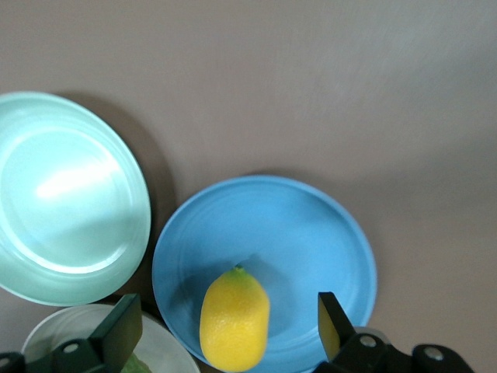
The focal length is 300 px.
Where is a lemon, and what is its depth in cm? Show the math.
Location: (234, 320)
Edge pixels: (200, 316), (268, 322)
Size in the image = √((268 − 200)² + (322 − 316)²) = 68 px
True size ≈ 5.3 cm
Depth = focal length × true size ÷ size in the image = 300 × 5.3 ÷ 68 = 23.4 cm
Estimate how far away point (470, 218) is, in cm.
25.0
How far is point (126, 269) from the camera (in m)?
0.274
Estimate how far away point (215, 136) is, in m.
0.258
